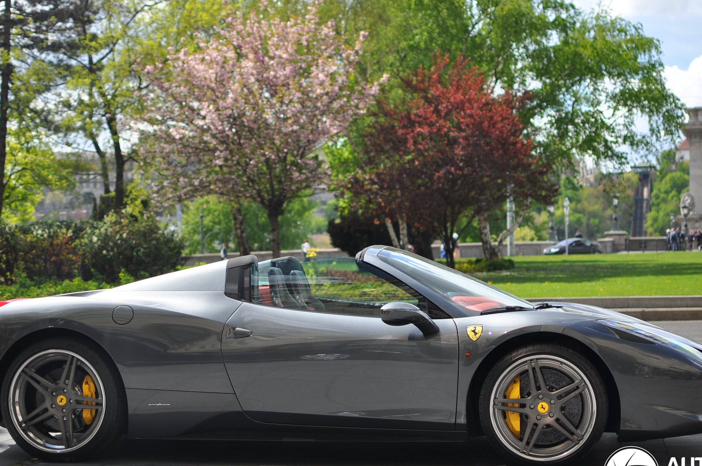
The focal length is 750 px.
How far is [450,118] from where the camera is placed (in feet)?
75.4

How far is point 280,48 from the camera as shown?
23.9 m

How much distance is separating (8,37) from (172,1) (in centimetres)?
565

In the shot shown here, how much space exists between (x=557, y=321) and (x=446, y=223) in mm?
20233

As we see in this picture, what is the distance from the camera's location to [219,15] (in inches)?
1056

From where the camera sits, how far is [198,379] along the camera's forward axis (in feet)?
14.1

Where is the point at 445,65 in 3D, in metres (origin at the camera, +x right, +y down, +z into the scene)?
(3.38, -5.99, 26.53)

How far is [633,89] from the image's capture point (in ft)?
98.1

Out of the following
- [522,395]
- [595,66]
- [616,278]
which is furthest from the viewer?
[595,66]

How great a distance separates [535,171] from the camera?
23.6 metres

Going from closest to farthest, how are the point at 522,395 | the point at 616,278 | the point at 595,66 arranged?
the point at 522,395
the point at 616,278
the point at 595,66

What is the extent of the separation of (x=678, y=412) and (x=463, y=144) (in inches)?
721

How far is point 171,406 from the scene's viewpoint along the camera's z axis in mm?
4330

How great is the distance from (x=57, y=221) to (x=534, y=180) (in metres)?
18.7

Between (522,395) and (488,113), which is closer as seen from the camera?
(522,395)

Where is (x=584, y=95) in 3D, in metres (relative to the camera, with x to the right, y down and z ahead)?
(9.63, -5.69, 30.58)

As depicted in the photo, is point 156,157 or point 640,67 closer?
point 156,157

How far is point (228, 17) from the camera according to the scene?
25.2 metres

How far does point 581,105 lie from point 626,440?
28399mm

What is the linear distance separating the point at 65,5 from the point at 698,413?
1078 inches

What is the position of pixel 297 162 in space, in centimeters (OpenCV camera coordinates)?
(-166, -220, 2327)

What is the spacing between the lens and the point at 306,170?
2346cm

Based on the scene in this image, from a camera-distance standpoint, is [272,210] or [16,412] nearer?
[16,412]
